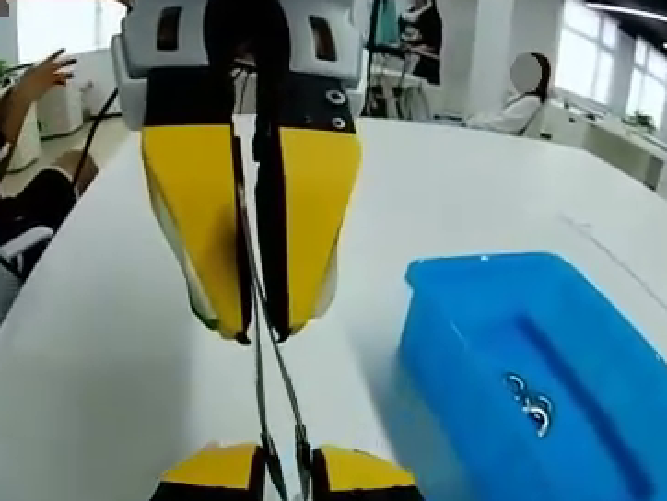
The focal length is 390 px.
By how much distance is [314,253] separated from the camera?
0.276 ft

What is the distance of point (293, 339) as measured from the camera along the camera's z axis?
8.54 inches

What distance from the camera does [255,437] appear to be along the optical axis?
0.157 meters

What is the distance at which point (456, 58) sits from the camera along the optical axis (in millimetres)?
3969

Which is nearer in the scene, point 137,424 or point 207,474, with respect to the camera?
point 207,474

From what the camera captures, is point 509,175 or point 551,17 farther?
point 551,17

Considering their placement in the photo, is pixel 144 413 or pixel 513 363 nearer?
pixel 144 413

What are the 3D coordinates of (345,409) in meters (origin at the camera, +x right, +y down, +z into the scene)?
(0.007, 0.077, 0.178)

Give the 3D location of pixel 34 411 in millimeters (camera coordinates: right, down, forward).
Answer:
(-148, 80, 140)

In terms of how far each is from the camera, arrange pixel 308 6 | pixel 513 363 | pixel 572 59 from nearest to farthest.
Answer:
pixel 308 6 < pixel 513 363 < pixel 572 59

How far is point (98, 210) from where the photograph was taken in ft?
1.086

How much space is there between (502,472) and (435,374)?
2.43 inches

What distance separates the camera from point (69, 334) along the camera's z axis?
0.190 m

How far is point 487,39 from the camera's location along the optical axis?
352.5 cm

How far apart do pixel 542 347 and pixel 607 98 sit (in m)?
6.028

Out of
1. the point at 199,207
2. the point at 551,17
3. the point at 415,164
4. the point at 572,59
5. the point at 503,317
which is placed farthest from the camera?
the point at 572,59

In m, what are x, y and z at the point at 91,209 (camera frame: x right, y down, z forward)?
(-0.238, -0.045, 0.332)

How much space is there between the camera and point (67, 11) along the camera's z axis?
9.748 feet

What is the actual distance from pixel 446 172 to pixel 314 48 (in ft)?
1.482

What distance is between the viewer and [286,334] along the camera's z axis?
81 millimetres

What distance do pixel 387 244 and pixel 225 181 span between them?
254mm

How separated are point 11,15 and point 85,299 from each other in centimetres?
496.9

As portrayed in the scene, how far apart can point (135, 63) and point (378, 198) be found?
341 mm
